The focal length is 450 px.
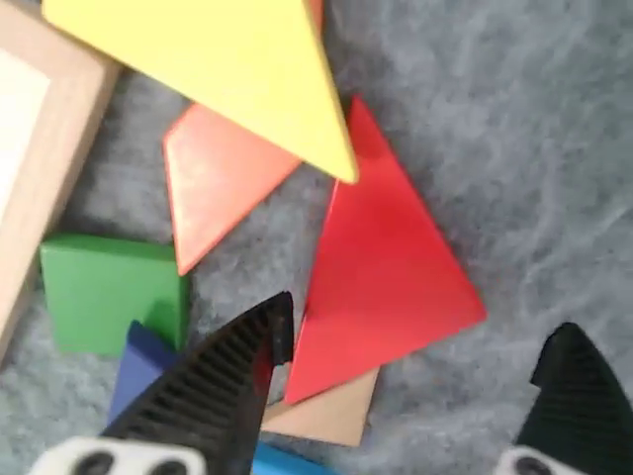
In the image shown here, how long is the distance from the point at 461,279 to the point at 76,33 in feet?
0.335

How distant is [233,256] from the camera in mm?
126

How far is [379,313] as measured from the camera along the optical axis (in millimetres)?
120

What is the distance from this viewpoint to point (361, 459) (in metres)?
0.160

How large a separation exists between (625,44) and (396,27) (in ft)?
0.161

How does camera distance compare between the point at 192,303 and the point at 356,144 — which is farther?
the point at 192,303

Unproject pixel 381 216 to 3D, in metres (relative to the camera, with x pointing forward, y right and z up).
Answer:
(0.108, 0.017, 0.004)

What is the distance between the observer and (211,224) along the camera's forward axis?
10.8 cm

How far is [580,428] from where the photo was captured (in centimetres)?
8.0

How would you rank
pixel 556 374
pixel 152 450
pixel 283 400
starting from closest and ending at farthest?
pixel 152 450 → pixel 556 374 → pixel 283 400

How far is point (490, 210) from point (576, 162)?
2.2cm

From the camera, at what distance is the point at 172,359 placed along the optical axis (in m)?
0.125

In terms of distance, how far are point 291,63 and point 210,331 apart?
0.284ft

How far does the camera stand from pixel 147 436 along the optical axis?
0.077 metres

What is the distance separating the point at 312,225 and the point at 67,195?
0.063 metres

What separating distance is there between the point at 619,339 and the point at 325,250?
9.1cm

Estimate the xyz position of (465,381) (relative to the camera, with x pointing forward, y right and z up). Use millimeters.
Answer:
(141, 48, -46)

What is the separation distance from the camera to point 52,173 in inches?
4.15

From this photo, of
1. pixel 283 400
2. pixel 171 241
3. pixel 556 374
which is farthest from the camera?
pixel 283 400

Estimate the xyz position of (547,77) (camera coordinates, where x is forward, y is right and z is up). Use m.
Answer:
(0.100, 0.052, 0.034)

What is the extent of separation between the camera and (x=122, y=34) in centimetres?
8.6

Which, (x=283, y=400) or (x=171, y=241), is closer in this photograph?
(x=171, y=241)
